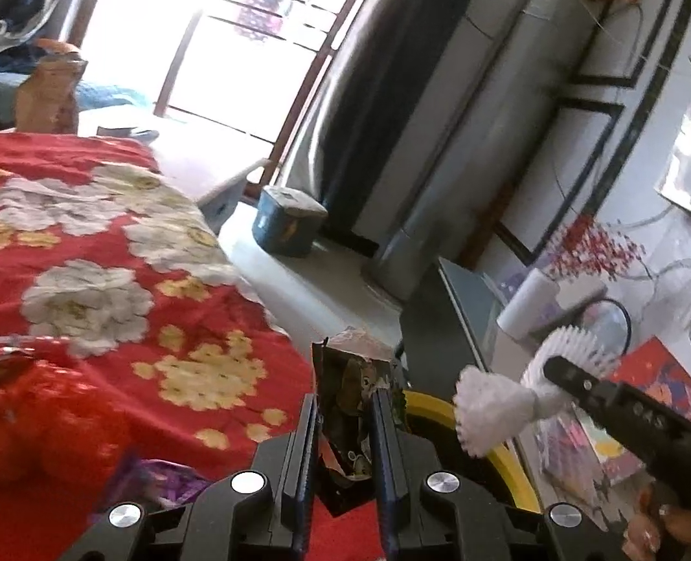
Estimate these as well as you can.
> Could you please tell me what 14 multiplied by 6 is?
14 multiplied by 6 is 84.
> Roughly how much farther back than the point at [396, 410] is the point at [576, 55], in mm?
Something like 1386 mm.
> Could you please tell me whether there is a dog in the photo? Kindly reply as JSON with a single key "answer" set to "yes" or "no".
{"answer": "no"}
> Looking at this photo, what's the depth of the dark snack wrapper at [351, 394], in mm?
115 mm or so.
> If you measured from the camera, would the point at [68, 325] or the point at [127, 123] be closer?
Closer: the point at [68, 325]
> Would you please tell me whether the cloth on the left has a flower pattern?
Yes, the cloth on the left has a flower pattern.
> So how far away from us is the point at [371, 358] in this picture, in mm?
Depth: 121 mm.
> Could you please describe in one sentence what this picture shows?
A gripper with black jaws holds a crumpled dark wrapper in a tilted view of a room, with a floral-patterned cloth on the left and a cluttered white surface on the right.
